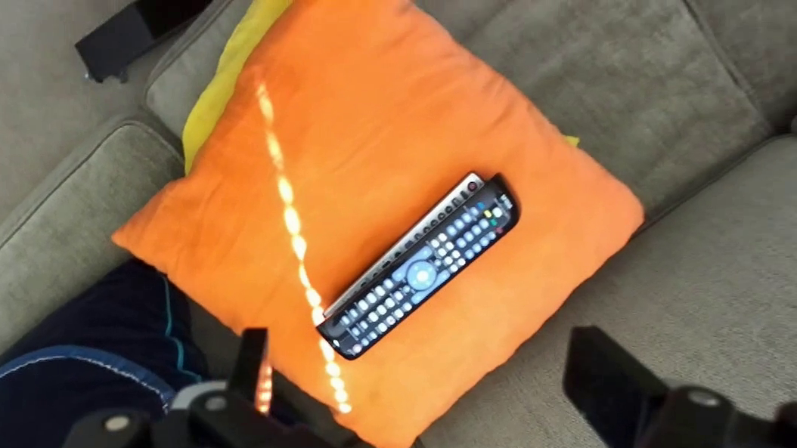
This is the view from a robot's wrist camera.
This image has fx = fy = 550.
How much does the black remote control at (479,221) measure along its longest side? Give it in meters.
=> 0.208 metres
Teleop here, how wide is the black remote control at (479,221) so I can set the jaws? Give it in meters.
=> 0.046 metres
How long would a straight line from the black remote control at (479,221) to the orange cushion at (392,114) be? Give it in meters.
=> 0.122 metres
